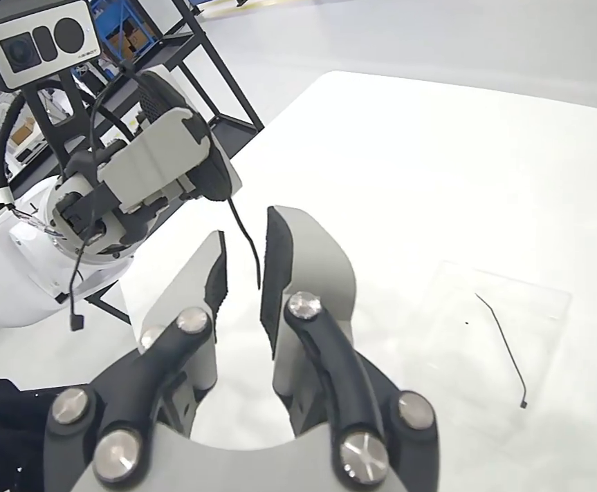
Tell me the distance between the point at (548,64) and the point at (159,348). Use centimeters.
177.3 cm.
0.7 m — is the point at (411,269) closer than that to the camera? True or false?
True.
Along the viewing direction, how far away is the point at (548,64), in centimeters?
133.5 cm.
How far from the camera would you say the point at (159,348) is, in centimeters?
7.6 cm.
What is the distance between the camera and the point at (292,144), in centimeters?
58.4 cm.
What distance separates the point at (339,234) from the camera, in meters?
0.432 m.
